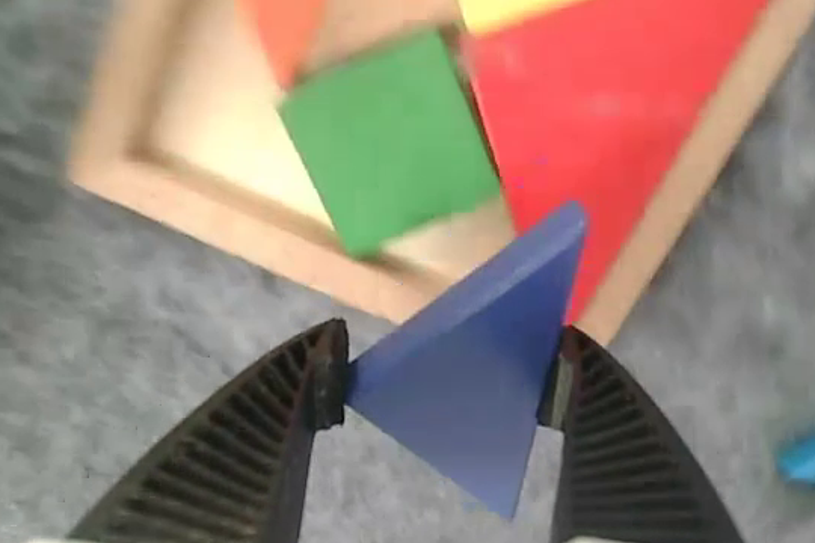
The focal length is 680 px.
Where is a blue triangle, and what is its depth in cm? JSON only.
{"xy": [452, 383], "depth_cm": 11.5}
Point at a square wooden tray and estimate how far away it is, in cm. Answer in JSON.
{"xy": [183, 142], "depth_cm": 14.6}
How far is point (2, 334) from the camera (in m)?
0.162
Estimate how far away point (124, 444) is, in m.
0.171
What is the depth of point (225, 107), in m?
0.143
